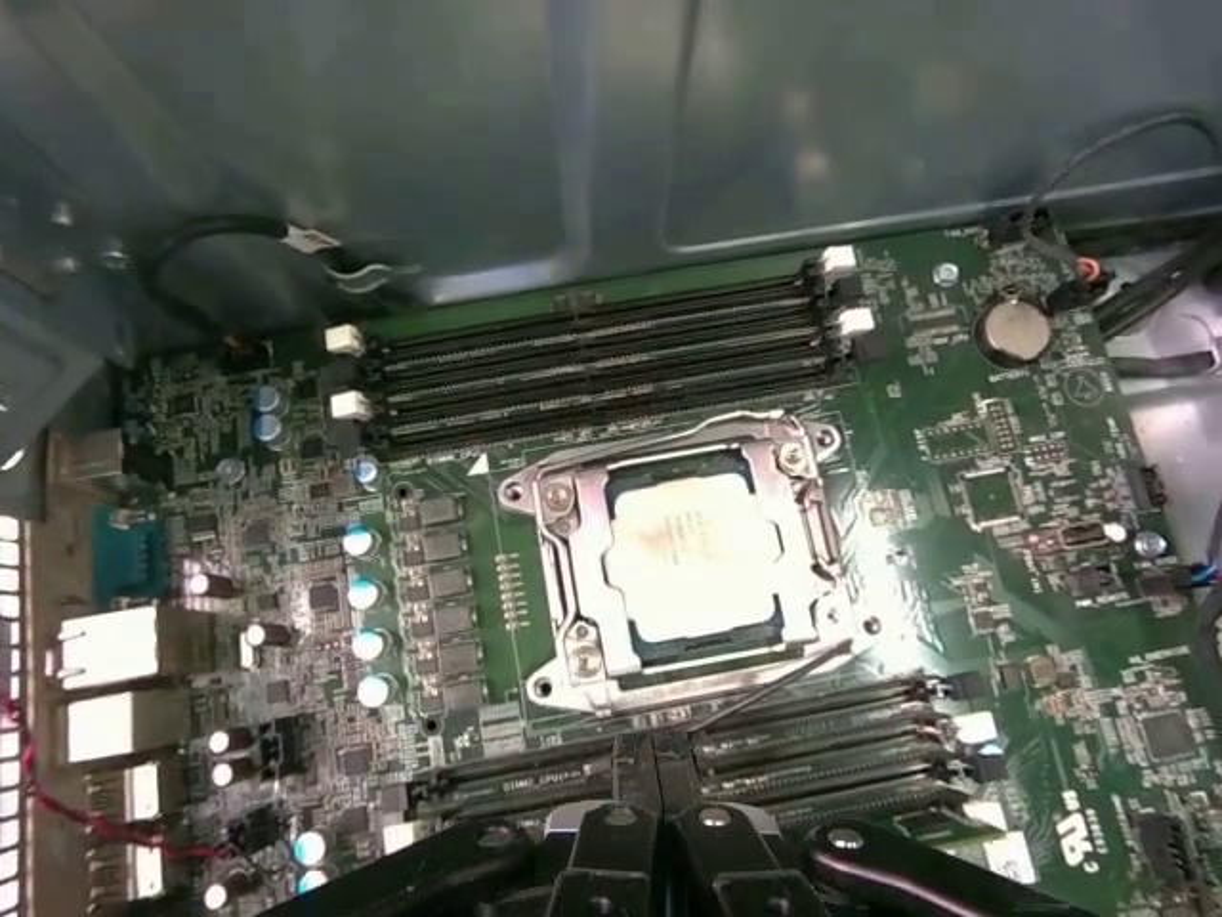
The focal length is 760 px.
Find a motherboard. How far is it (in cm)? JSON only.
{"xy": [461, 545], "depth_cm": 21.5}
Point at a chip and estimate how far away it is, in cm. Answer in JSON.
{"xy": [1169, 734], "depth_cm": 20.9}
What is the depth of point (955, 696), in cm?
19.7
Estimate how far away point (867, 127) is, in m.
0.191
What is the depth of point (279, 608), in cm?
21.4
